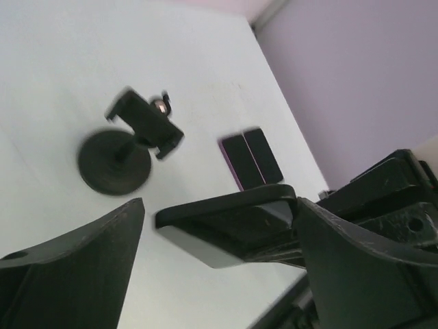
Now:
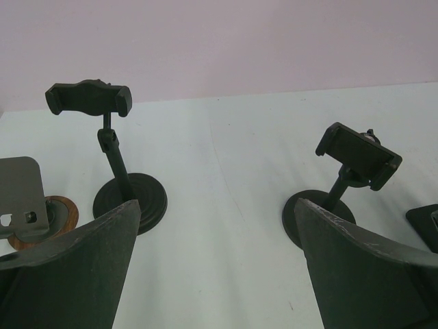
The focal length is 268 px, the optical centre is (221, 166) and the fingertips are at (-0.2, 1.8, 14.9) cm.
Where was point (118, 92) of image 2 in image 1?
out of view
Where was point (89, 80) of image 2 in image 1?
out of view
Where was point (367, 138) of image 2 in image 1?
[158, 109]
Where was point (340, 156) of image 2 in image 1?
[132, 123]
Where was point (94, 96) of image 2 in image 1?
out of view
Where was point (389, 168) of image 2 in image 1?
[171, 144]
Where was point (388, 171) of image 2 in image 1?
[171, 146]
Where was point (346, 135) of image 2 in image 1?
[138, 106]
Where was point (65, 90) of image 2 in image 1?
out of view
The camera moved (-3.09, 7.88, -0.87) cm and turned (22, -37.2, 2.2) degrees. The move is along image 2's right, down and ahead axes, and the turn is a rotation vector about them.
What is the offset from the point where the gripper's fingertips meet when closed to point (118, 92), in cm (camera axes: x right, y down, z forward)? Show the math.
Match in image 1: out of view, so can't triangulate
Estimated depth ≈ 26.9 cm
Right of the camera = (x − centre x) × depth / focal length = (118 − 221) × 26.9 / 268 = -10.3 cm
Down from the camera = (y − centre y) × depth / focal length = (92 − 166) × 26.9 / 268 = -7.4 cm
Offset = (right, down, depth) − fingertips = (-10.3, -7.4, 26.9) − (-0.2, 1.8, 14.9) = (-10.1, -9.2, 12.0) cm
Between the fingers? no
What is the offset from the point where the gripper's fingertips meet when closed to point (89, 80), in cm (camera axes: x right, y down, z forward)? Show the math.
Match in image 1: out of view, so can't triangulate
Estimated depth ≈ 27.4 cm
Right of the camera = (x − centre x) × depth / focal length = (89 − 221) × 27.4 / 268 = -13.5 cm
Down from the camera = (y − centre y) × depth / focal length = (80 − 166) × 27.4 / 268 = -8.8 cm
Offset = (right, down, depth) − fingertips = (-13.5, -8.8, 27.4) − (-0.2, 1.8, 14.9) = (-13.3, -10.6, 12.5) cm
Between the fingers? no
